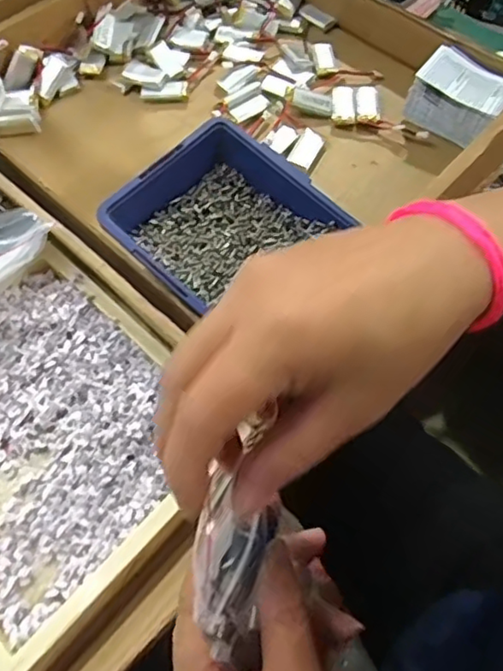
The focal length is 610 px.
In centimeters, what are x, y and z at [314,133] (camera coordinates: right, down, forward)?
(5.3, -17.0, 49.0)

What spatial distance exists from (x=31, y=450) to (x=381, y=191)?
319 millimetres

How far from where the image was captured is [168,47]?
1.700ft

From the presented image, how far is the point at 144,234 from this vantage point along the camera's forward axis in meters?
0.403

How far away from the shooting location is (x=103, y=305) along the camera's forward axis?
1.303 ft

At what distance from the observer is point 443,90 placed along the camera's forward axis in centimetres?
45.5

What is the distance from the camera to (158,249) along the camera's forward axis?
400 mm

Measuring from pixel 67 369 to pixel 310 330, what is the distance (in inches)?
9.30

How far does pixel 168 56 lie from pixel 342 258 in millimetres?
397

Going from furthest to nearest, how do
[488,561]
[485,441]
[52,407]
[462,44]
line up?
[485,441], [488,561], [462,44], [52,407]

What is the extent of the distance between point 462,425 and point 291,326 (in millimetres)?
979

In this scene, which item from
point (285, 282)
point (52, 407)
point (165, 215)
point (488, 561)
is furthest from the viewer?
point (488, 561)

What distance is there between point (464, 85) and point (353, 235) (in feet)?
1.063

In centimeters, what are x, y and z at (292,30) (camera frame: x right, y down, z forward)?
(4.0, -29.4, 54.9)

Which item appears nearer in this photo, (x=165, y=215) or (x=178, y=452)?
(x=178, y=452)

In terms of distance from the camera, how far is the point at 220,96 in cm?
51.2

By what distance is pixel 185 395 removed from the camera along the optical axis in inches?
7.95

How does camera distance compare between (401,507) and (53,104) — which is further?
(401,507)

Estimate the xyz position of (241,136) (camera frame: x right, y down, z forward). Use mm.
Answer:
(-7, -141, 412)

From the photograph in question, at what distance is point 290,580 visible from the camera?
25.7 centimetres

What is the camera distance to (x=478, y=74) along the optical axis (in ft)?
1.551

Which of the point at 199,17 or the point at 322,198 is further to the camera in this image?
the point at 199,17
